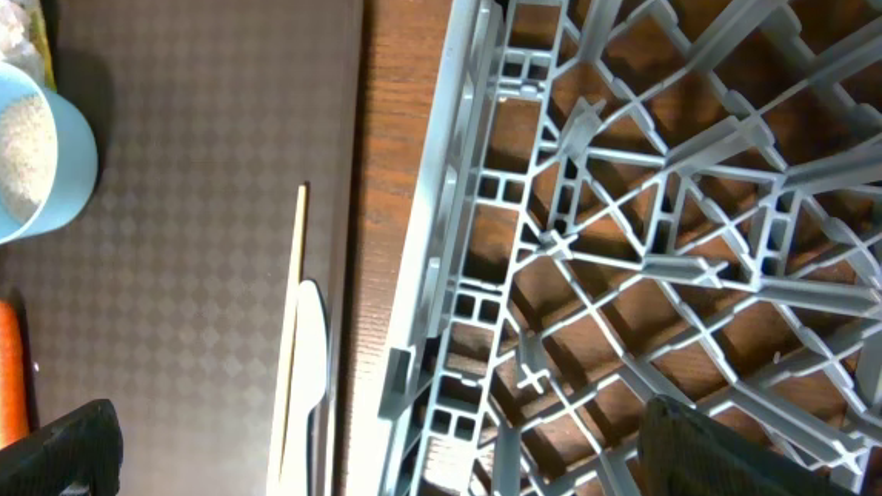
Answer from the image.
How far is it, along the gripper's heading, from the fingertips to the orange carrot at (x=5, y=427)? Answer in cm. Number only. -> 19.9
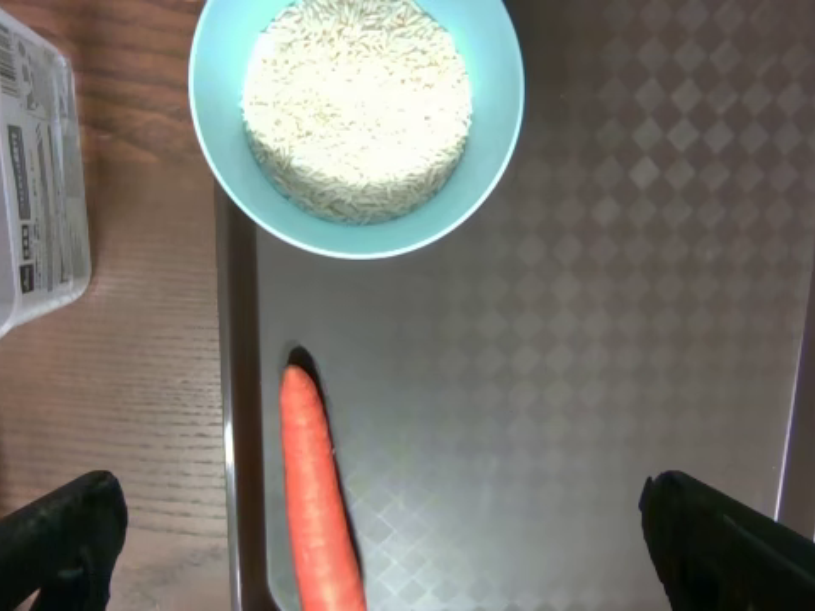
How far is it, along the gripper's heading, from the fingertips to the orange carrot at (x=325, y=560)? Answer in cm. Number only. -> 10.3
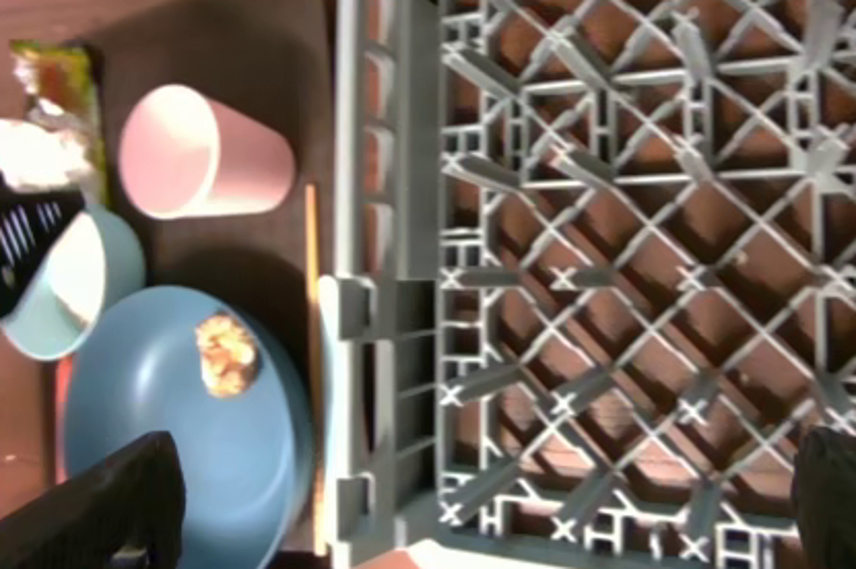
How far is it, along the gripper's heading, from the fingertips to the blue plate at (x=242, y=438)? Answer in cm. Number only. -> 28.8
